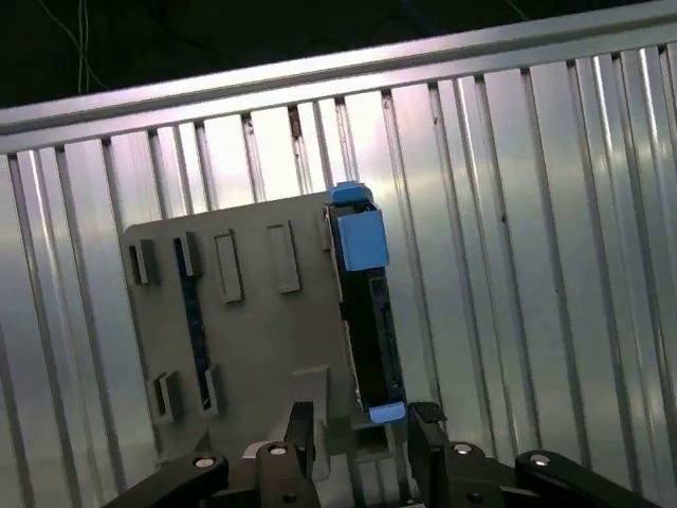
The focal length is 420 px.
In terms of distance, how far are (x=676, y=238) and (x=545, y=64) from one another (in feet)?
0.617

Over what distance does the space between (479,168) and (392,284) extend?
0.402 feet

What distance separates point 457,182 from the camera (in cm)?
35.5

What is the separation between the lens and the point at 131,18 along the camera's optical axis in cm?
117.2

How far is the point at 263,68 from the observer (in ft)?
1.151

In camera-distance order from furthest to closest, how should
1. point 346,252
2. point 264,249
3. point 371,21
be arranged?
point 371,21 > point 264,249 > point 346,252

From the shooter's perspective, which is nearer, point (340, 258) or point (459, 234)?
point (340, 258)

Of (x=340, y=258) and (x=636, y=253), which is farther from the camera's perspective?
(x=636, y=253)

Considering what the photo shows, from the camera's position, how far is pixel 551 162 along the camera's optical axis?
1.168 feet

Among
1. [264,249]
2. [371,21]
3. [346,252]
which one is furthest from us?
[371,21]

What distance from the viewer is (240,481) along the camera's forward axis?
108 millimetres

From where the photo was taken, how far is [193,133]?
0.352 meters

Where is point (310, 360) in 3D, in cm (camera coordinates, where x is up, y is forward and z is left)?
(-8.4, 34.8, 2.1)

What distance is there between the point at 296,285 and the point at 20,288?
23.7 centimetres

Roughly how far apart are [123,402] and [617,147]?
47.5 cm

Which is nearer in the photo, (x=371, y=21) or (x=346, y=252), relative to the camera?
(x=346, y=252)

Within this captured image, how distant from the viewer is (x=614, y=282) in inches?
14.09

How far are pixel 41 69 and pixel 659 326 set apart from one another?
150.8 cm

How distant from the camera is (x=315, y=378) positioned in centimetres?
33.3

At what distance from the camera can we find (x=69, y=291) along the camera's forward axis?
353 mm

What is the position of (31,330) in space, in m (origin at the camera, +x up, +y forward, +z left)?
(-0.061, 0.353, 0.259)

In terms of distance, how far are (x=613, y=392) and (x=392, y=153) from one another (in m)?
0.280

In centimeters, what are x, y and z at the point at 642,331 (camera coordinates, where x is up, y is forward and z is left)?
(-6.3, 35.9, -26.5)
